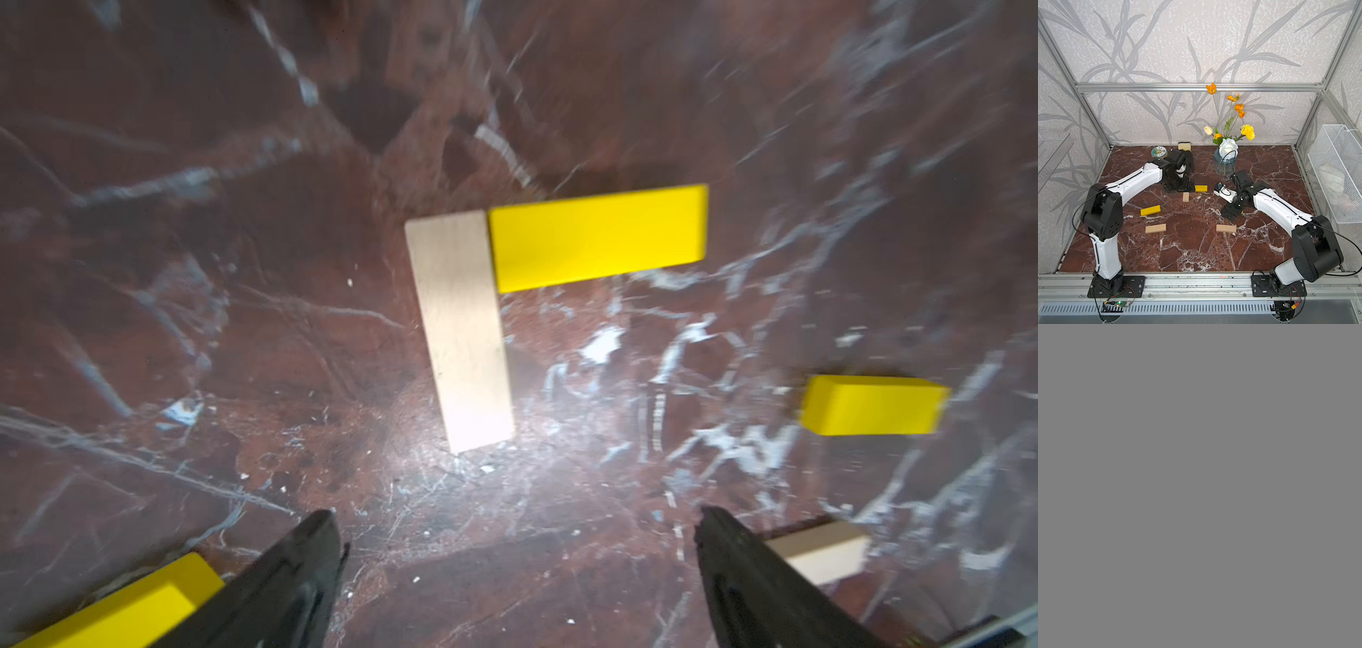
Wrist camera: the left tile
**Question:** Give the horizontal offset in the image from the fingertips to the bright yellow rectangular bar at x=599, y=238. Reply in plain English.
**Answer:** 0.032 meters to the right, approximately.

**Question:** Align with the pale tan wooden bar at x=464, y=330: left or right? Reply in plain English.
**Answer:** Left for the pale tan wooden bar at x=464, y=330.

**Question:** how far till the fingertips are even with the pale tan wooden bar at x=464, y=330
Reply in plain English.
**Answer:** Approximately 0.062 meters.

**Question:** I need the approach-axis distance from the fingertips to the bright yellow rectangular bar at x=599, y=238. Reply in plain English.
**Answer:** 0.081 meters or so.

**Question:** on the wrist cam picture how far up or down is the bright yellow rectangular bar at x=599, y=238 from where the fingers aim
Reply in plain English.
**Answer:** That's 0.050 meters up, gripper frame.

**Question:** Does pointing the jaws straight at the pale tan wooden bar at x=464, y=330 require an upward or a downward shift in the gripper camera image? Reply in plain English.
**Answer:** Up from the camera's view.

